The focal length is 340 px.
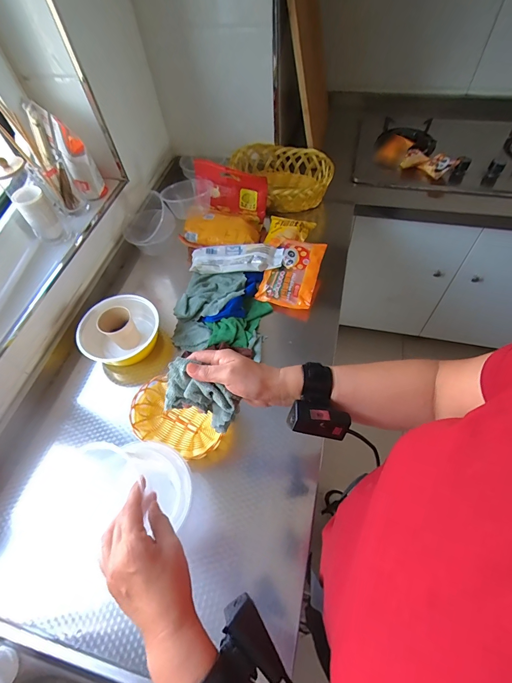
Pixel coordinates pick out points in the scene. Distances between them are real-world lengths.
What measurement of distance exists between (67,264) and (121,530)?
27.34 inches

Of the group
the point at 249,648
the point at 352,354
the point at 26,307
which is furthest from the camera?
the point at 352,354

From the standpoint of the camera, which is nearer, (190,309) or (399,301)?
(190,309)

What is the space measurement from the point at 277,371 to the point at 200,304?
41.4 cm

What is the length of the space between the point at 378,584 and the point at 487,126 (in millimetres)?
1476

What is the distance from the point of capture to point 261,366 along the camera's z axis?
0.423 metres

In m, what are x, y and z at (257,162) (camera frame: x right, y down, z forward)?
(0.006, -0.571, 1.073)

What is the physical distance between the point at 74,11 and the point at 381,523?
1.244 metres

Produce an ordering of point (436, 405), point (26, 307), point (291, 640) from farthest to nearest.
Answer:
point (26, 307), point (291, 640), point (436, 405)

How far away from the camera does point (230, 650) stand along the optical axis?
308 mm

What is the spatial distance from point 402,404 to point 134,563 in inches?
12.66

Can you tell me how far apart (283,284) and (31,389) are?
0.590 meters

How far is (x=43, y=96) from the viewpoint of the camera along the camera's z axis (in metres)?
0.777

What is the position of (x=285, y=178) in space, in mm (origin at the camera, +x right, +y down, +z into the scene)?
(94, -515, 1067)

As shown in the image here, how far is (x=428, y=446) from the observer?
11.30 inches

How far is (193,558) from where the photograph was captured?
62.9 centimetres

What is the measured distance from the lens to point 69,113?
2.674ft

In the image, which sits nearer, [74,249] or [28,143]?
[28,143]

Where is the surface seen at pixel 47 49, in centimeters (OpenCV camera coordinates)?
(-47.7, -66.7, 77.1)

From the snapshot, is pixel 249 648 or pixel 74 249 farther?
pixel 74 249

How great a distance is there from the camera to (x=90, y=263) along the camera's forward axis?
0.858 meters

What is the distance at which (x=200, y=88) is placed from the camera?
1.077 m

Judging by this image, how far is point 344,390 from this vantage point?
40.3 centimetres
